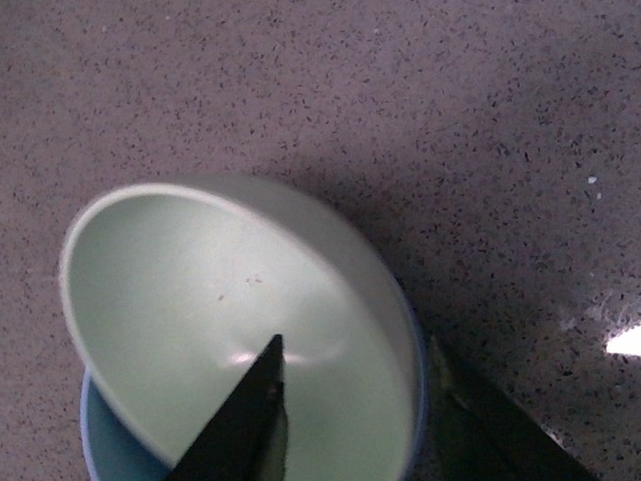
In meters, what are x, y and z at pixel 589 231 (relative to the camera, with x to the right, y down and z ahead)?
(0.100, -0.004, 0.200)

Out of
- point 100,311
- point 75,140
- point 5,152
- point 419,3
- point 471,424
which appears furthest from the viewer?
point 5,152

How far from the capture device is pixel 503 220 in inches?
8.37

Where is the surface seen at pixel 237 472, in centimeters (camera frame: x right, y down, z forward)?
(-1.0, 2.9, 6.6)

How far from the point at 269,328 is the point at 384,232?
6.5 centimetres

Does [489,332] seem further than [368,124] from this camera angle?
No

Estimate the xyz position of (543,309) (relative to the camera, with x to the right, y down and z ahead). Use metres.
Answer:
(0.084, 0.026, 0.204)

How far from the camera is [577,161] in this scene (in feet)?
0.669

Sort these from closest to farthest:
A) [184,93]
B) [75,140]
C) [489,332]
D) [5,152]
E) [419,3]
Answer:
[489,332] → [419,3] → [184,93] → [75,140] → [5,152]

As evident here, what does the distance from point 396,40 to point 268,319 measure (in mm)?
135

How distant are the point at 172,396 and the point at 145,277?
48mm

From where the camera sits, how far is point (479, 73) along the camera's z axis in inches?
8.71

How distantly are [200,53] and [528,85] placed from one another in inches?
6.60

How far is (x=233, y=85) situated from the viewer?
0.890 ft

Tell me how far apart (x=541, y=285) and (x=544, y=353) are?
0.083ft

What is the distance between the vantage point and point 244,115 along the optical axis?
26.7 centimetres

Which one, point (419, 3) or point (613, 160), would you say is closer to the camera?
point (613, 160)

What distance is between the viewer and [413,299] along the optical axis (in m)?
0.224

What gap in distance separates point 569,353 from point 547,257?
3.6 centimetres

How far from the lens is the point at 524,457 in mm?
70

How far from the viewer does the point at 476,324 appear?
0.213 m

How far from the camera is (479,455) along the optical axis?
3.11 inches

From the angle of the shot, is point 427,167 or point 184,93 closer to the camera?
point 427,167
